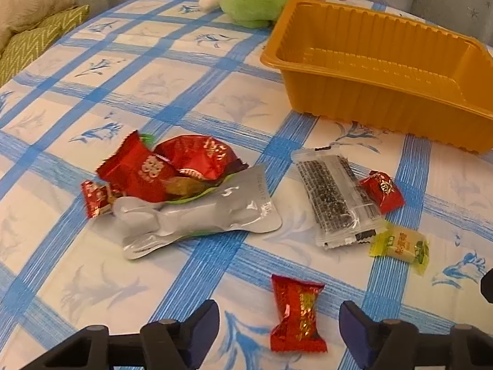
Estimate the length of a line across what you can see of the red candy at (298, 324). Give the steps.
True size: about 4.2 cm
Edge pixels: (298, 351), (299, 280)
Size in pixels = sqrt((299 - 298)^2 + (351 - 280)^2) = 71 px
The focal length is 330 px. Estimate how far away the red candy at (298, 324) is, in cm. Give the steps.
Distance = focal length * true size / size in pixels = 330 * 4.2 / 71 = 19.5 cm
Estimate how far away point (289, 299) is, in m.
0.189
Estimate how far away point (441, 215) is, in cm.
25.5
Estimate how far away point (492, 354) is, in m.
0.071
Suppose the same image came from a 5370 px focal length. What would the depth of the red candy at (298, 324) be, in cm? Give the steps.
Distance = focal length * true size / size in pixels = 5370 * 4.2 / 71 = 317.7 cm
